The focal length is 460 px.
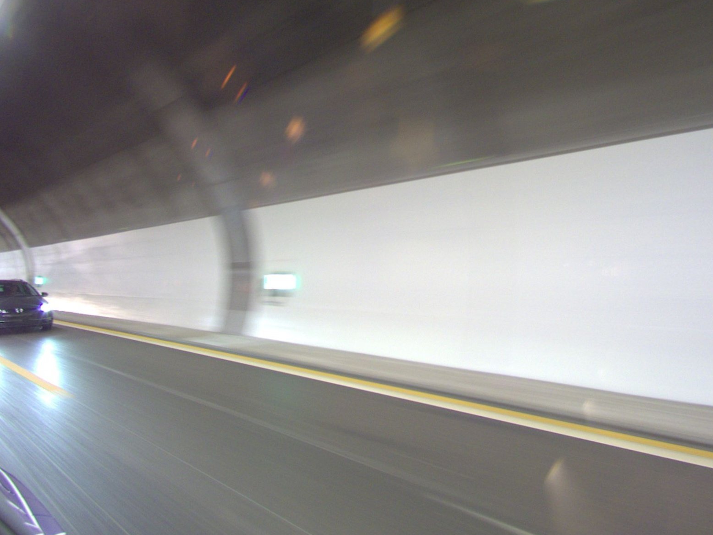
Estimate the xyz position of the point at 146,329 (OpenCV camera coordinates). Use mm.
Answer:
(-5861, 1682, 13132)

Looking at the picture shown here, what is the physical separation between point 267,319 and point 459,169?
583 cm

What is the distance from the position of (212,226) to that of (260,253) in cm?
214

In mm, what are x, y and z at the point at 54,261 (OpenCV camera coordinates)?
(-14387, -273, 22686)

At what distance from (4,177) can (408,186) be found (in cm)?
2016

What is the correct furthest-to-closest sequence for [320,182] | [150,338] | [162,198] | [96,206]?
1. [96,206]
2. [162,198]
3. [150,338]
4. [320,182]

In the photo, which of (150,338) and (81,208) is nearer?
(150,338)

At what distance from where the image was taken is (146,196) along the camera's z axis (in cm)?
1416

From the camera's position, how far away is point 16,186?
20299 mm

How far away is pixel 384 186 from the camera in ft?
26.6

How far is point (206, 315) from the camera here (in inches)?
500

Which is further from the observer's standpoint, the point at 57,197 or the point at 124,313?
the point at 57,197

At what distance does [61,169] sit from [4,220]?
1195cm

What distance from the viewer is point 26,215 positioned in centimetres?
2248

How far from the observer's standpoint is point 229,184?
1115cm

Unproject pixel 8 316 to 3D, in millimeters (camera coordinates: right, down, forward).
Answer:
(-10337, 1398, 14189)

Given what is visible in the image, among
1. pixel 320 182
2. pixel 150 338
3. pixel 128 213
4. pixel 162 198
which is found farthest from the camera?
pixel 128 213

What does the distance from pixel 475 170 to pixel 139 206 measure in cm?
1179

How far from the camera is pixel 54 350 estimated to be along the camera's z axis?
986 centimetres

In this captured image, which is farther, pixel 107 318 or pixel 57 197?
pixel 57 197

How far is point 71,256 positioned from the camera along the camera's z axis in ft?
68.6

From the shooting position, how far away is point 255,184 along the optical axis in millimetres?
10510

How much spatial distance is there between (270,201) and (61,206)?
12952mm
